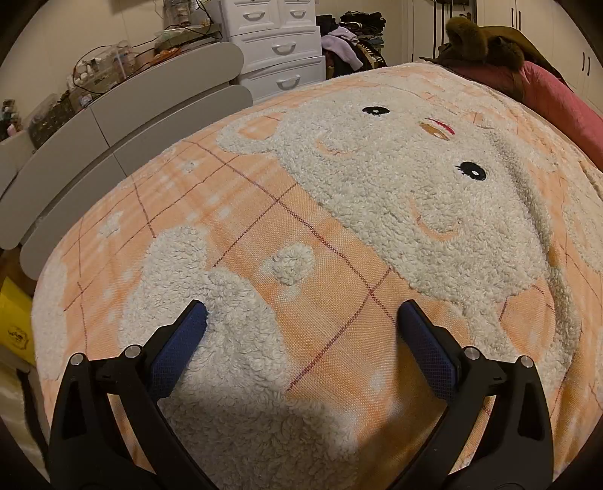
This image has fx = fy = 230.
<question>Which lies at a shorter distance from the camera: pixel (254, 428) or pixel (470, 253)?</question>
<answer>Between pixel (254, 428) and pixel (470, 253), the one closer to the camera is pixel (254, 428).</answer>
<question>Which lies at a shorter distance from the camera: pixel (242, 133) or pixel (214, 293)?</question>
<answer>Between pixel (242, 133) and pixel (214, 293), the one closer to the camera is pixel (214, 293).</answer>
<question>Which lies at a shorter distance from the camera: pixel (271, 135) or pixel (343, 98)?</question>
<answer>Between pixel (271, 135) and pixel (343, 98), the one closer to the camera is pixel (271, 135).</answer>
<question>How much distance separates the camera from pixel (319, 432), in cm?</question>
<answer>The estimated depth of pixel (319, 432) from the camera is 6.4 cm.</answer>
<question>If you stretched a string from pixel (271, 135) straight to pixel (319, 432), how long would it be, in cm?</question>
<answer>Taking depth into account, pixel (271, 135) and pixel (319, 432) are 21.5 cm apart.</answer>
<question>Please compute the straight-line distance between pixel (242, 133) and pixel (214, 293). Report lengths in cm.</question>
<answer>Straight-line distance, pixel (242, 133) to pixel (214, 293): 16.9 cm.</answer>
<question>Straight-line distance, pixel (254, 428) to pixel (343, 98), in cm?</question>
<answer>Between pixel (254, 428) and pixel (343, 98), the distance is 30.9 cm.</answer>
